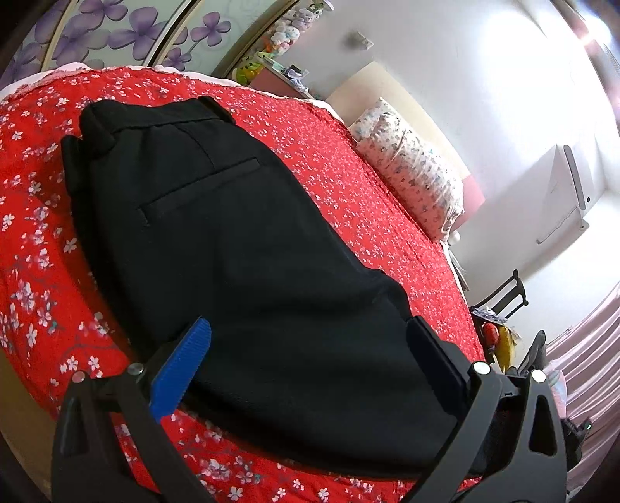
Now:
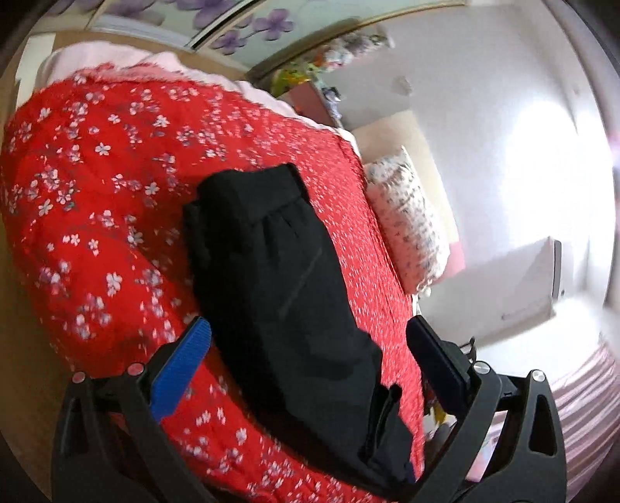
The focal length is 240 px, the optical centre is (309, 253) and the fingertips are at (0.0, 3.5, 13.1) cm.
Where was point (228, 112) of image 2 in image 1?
[137, 82]
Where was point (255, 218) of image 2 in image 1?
[125, 125]
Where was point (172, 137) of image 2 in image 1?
[72, 108]
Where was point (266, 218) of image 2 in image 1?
[148, 128]
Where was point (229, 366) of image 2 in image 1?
[103, 293]
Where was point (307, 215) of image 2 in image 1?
[222, 127]
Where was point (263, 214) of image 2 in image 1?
[142, 125]
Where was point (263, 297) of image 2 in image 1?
[118, 194]
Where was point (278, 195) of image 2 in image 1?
[173, 114]
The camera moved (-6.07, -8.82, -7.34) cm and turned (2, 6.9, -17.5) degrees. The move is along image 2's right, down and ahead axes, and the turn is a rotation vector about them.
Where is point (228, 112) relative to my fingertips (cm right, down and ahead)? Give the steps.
Same point in image 1: (137, 82)
Lens distortion: too large to triangulate
Depth by eye: about 23.2 cm
Right of the camera: about -9.3 cm
Down from the camera: about -16.5 cm
Offset = (right, down, depth) - fingertips = (-9.3, -16.5, 23.2) - (0.0, 3.5, 13.1) = (-9.3, -20.0, 10.1) cm
Would the fingertips close on that exact spot? no
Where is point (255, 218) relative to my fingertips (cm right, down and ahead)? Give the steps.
Same point in image 1: (125, 125)
Lens distortion: too large to triangulate
Depth by eye: about 16.9 cm
Right of the camera: about -3.9 cm
Down from the camera: about -2.6 cm
Offset = (right, down, depth) - fingertips = (-3.9, -2.6, 16.9) - (0.0, 3.5, 13.1) = (-3.9, -6.1, 3.8) cm
Would the fingertips close on that exact spot? no
